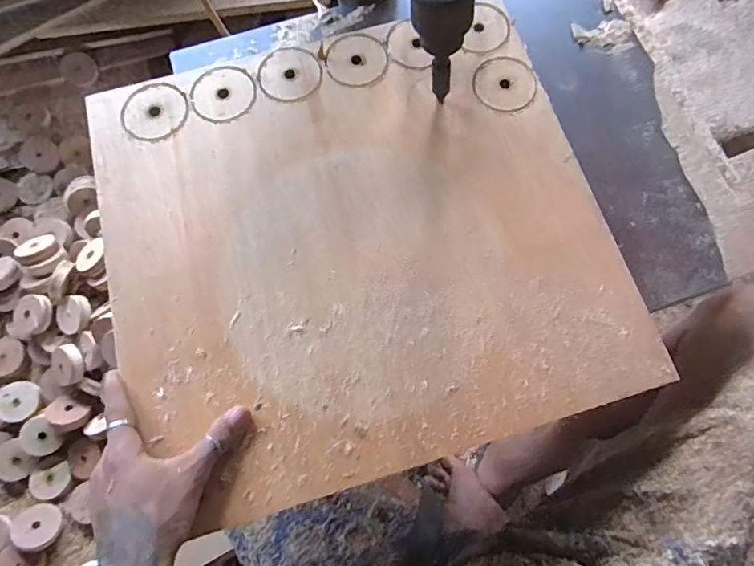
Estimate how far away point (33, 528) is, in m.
0.78
